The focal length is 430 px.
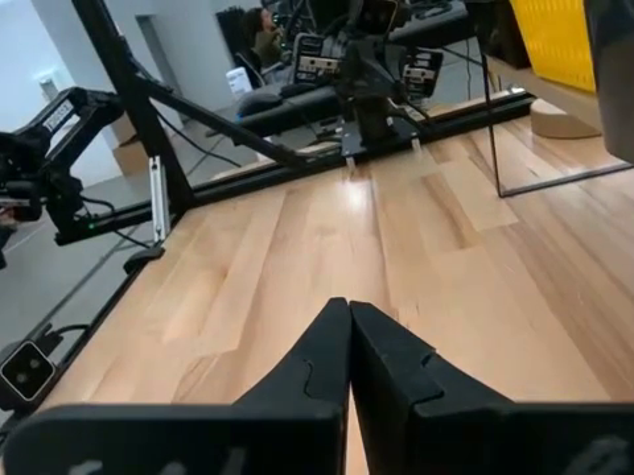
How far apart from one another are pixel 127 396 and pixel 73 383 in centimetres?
8.4

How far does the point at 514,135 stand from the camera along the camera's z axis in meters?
0.608

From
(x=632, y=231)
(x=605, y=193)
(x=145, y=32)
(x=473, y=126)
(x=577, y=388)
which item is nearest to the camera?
(x=577, y=388)

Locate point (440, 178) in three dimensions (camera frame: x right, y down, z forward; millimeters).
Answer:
(159, -76, 555)

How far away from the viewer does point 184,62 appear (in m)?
4.713

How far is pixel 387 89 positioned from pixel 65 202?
0.629 m

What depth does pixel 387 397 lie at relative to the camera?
7.2 centimetres

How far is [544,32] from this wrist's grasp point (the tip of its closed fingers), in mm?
251

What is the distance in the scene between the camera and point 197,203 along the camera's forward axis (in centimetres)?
76.6

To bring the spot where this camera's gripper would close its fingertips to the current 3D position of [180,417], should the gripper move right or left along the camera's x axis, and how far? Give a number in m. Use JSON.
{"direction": "left", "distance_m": 0.020}

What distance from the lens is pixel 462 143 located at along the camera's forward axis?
64.0 centimetres

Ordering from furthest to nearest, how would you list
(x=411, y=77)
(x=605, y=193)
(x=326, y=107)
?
(x=326, y=107)
(x=411, y=77)
(x=605, y=193)

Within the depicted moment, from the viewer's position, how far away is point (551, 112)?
0.556 meters

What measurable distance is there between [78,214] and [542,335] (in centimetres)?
81.3

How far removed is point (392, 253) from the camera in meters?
0.428

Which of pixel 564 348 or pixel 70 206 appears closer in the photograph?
pixel 564 348

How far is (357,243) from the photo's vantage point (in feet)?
1.542

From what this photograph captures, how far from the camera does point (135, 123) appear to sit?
69.8 cm

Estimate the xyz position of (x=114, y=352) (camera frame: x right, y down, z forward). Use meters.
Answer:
(-0.203, 0.116, 0.425)

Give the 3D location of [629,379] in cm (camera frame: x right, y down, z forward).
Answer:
(17.5, 7.9, 23.9)

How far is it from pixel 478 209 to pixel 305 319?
0.734ft

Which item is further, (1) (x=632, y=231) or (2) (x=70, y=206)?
(2) (x=70, y=206)

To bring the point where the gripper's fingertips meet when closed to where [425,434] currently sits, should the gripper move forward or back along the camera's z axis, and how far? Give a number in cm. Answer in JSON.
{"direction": "back", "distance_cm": 5.3}

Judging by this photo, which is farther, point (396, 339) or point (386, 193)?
point (386, 193)

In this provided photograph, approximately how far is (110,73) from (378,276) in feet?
1.777

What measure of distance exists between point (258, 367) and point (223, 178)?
52.5 cm

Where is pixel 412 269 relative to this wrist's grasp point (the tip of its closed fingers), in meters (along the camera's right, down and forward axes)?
(0.078, 0.011, 0.285)
